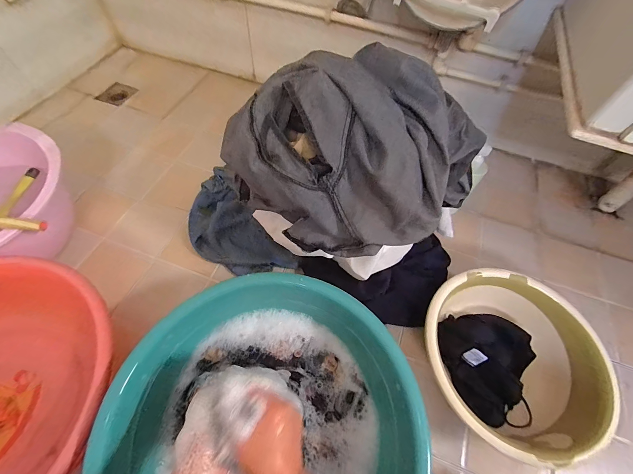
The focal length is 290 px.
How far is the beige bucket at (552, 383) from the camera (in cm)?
56.4
